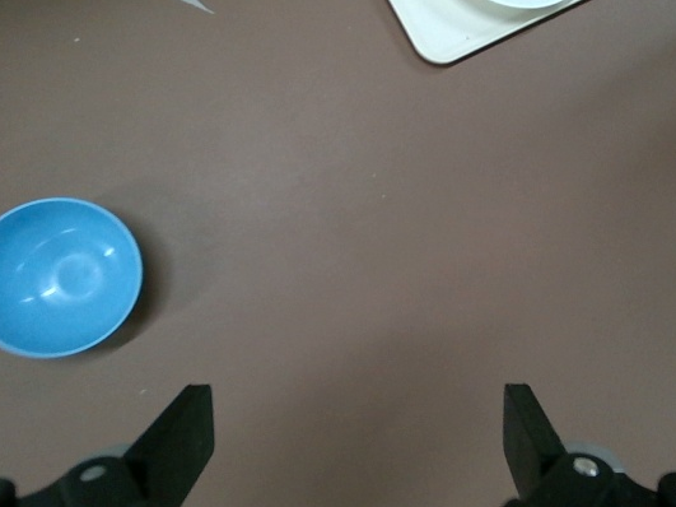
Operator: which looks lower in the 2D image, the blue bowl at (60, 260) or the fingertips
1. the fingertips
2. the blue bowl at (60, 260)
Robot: 1.
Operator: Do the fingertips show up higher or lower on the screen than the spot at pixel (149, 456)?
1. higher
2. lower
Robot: 1.
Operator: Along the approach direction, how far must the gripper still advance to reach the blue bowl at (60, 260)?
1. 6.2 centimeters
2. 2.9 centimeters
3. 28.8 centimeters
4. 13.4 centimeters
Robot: 3.
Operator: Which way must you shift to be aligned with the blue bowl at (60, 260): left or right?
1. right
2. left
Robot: 2.
